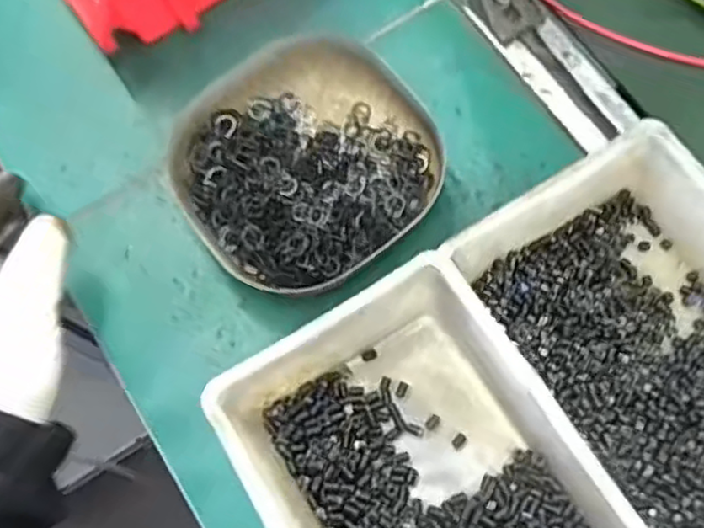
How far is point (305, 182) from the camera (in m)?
0.385
